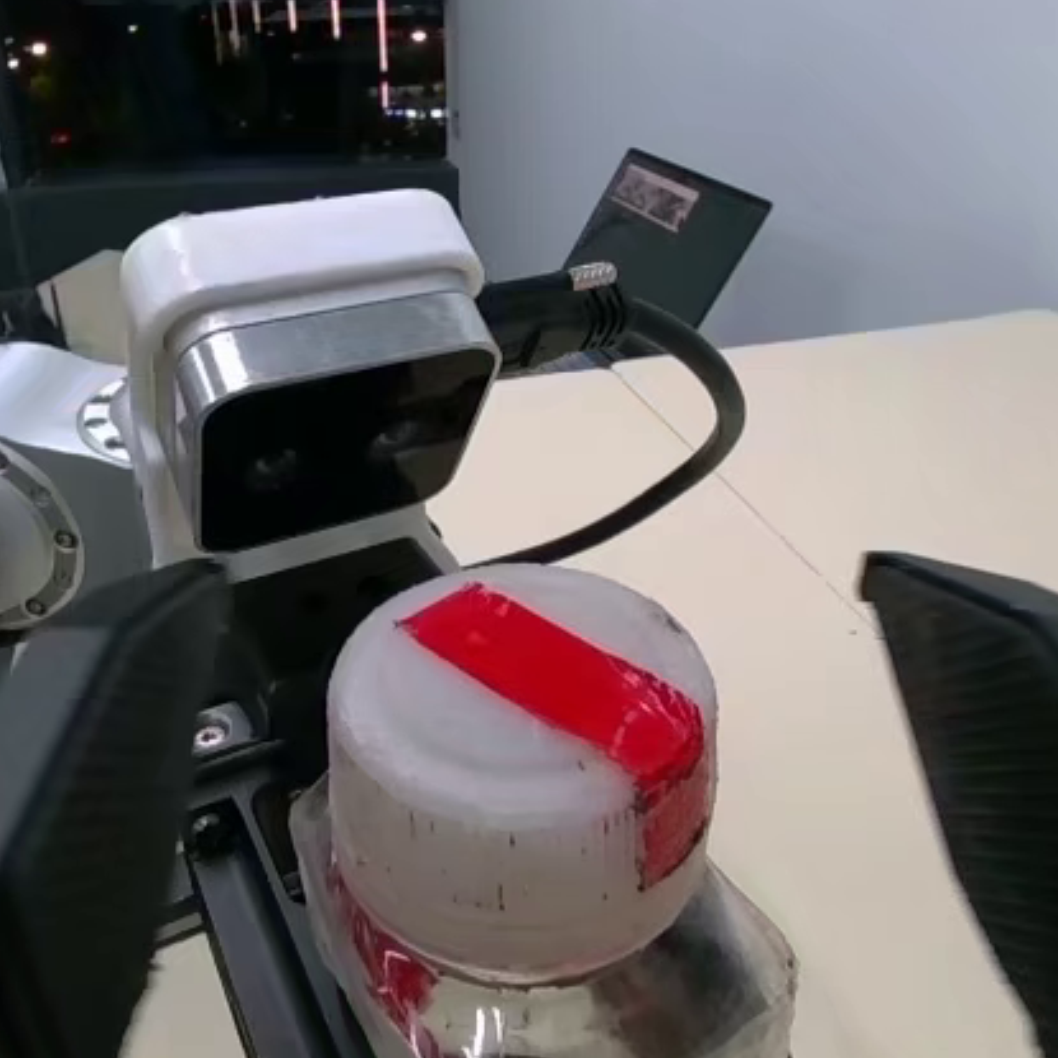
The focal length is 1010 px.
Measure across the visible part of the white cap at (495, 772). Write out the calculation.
Actual size ~ 3.4 cm
Edge pixels: (332, 772), (712, 772)
Size in pixels = 712 - 332 = 380 px
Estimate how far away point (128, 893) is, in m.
0.07
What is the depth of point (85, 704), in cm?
7.0
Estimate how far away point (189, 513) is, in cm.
14.0
